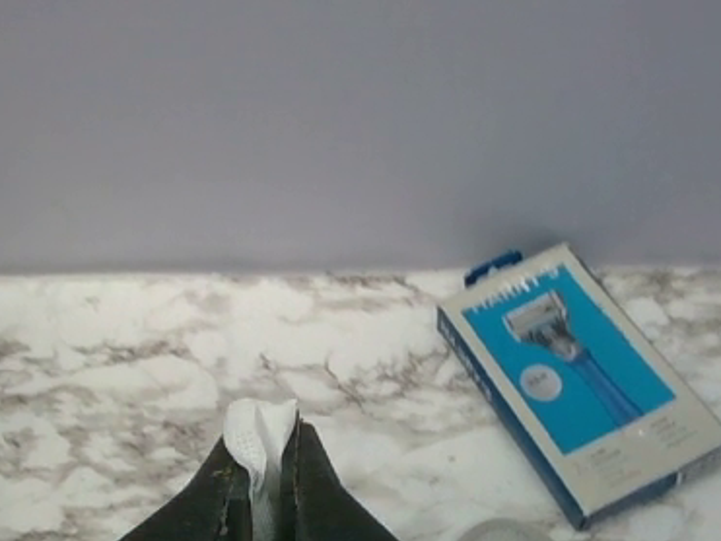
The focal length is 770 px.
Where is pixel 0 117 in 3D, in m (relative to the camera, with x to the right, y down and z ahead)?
(-0.260, -0.110, 0.543)

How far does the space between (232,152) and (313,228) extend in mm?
97

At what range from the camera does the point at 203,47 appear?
0.49 metres

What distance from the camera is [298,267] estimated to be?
66.0cm

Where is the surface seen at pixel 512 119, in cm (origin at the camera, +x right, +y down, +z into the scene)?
(9.9, -9.9, 52.5)

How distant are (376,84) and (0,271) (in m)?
0.41

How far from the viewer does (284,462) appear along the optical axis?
12.2 centimetres

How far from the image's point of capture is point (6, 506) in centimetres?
54.5

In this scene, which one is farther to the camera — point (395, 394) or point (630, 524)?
point (395, 394)

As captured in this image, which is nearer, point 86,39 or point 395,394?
point 86,39

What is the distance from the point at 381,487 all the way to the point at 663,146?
0.30m

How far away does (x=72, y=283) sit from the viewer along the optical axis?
0.67m

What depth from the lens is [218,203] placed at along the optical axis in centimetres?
60.3

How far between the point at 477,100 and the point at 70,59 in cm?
26.7

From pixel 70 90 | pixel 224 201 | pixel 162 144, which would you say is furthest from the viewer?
pixel 224 201

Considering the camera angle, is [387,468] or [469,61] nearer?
[469,61]

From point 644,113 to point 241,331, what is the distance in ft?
1.10

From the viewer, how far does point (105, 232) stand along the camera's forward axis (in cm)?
63.8

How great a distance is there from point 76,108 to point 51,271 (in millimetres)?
207

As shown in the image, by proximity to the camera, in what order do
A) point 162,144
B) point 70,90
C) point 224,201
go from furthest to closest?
point 224,201
point 162,144
point 70,90

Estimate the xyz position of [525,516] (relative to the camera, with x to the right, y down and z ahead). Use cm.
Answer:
(11.2, 16.6, 51.2)

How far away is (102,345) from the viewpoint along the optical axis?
629mm

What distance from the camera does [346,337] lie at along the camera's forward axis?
0.61 metres
